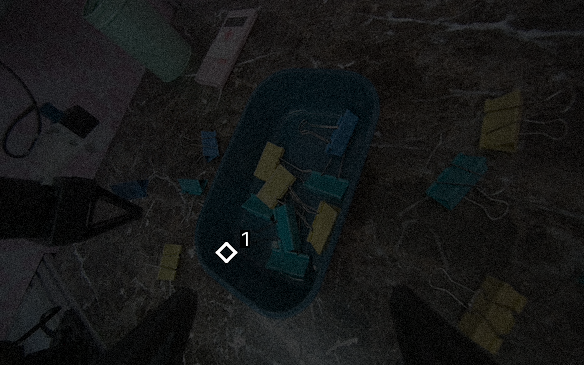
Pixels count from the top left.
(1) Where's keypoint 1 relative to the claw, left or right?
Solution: left
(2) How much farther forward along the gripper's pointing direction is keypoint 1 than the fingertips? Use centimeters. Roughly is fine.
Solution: ~14 centimetres
